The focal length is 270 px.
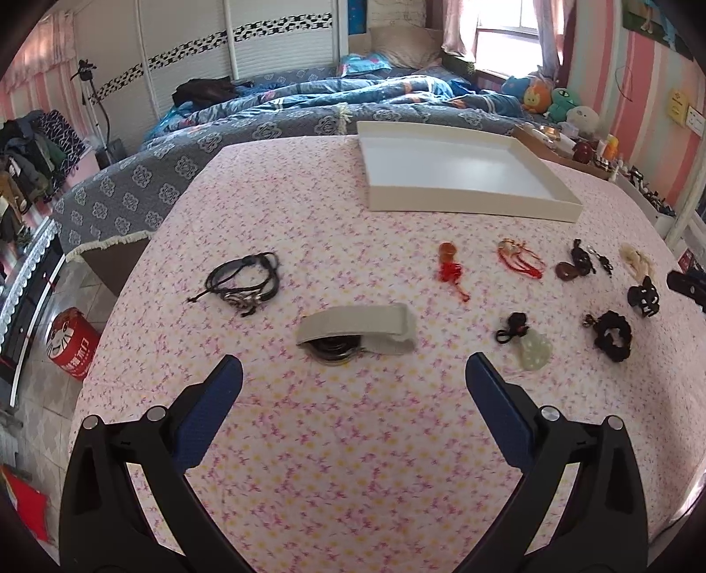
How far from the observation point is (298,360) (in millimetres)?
191

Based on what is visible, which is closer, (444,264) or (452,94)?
(444,264)

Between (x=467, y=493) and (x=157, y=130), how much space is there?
2.171 m

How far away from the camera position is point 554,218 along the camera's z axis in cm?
30.5

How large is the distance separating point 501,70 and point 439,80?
32.30 inches

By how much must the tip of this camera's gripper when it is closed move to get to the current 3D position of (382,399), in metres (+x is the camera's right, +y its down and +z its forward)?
(0.021, 0.046, 0.042)

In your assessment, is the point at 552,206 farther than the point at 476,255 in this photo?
Yes

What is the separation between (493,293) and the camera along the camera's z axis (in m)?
0.229

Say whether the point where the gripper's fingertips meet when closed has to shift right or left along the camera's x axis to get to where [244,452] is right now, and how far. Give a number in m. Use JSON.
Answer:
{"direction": "left", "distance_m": 0.072}

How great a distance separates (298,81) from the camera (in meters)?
1.786

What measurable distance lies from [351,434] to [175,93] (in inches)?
99.79

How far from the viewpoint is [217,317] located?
214mm

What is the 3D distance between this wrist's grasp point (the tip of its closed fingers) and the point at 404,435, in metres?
0.079

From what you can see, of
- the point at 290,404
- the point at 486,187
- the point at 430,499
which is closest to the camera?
the point at 430,499

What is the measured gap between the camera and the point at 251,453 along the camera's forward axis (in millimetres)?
146

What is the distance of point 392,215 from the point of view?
11.72 inches

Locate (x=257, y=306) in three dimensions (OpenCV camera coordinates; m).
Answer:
(-0.080, 0.022, 0.221)

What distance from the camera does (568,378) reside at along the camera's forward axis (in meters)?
0.169

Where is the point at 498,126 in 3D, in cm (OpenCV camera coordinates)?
(47.7, -50.7, 69.2)

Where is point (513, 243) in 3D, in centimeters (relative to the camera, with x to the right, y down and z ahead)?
(17.6, -4.1, 25.8)

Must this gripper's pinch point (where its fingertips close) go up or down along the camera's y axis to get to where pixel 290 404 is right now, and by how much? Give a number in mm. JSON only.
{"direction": "down", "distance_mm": 50}

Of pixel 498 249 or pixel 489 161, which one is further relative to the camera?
pixel 489 161

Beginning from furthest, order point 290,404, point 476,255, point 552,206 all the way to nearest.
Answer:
point 552,206 → point 476,255 → point 290,404

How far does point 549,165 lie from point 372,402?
1.924 feet

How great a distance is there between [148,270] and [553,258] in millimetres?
474

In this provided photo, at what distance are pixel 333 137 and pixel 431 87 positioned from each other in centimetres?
113.9

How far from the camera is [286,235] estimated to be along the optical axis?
27.9 centimetres
